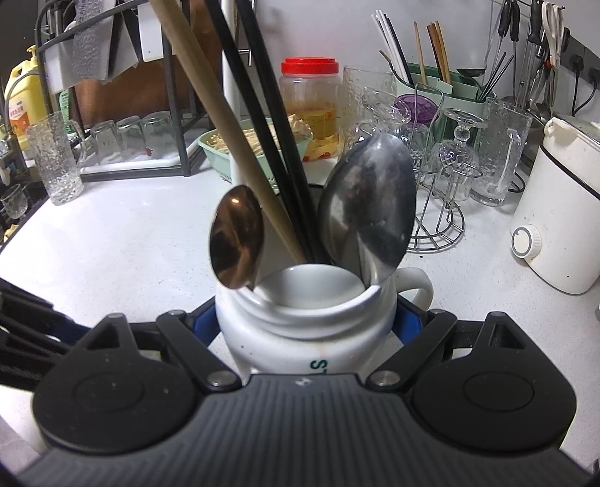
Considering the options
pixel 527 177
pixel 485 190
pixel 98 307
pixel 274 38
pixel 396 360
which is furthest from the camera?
pixel 527 177

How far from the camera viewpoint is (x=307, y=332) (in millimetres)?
80

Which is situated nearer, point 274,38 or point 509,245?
point 509,245

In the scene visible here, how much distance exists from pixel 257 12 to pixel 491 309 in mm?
559

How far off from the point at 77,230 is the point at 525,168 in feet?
2.836

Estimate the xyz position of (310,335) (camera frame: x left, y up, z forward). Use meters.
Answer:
(-0.002, -0.032, 0.081)

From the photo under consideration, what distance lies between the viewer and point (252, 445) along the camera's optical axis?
0.120ft

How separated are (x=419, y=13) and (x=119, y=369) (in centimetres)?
57.2

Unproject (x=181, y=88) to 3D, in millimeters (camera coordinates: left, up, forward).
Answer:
(206, 237, 389)

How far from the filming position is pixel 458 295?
237mm

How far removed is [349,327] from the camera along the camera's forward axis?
0.269 feet

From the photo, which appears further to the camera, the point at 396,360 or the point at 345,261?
the point at 345,261

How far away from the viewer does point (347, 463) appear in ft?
0.107

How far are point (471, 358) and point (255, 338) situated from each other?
0.065 m

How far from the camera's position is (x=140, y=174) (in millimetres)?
407

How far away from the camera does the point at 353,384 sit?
0.052 m

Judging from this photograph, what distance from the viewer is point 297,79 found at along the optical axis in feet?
1.232

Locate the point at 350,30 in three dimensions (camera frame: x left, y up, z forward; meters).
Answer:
(-0.082, 0.350, 0.387)

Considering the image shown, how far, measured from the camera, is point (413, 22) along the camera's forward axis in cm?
36.1

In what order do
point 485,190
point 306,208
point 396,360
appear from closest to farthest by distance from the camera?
point 396,360, point 306,208, point 485,190

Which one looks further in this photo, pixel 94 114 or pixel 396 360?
pixel 94 114

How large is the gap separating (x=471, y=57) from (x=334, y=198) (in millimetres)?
538

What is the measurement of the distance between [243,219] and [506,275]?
0.312m
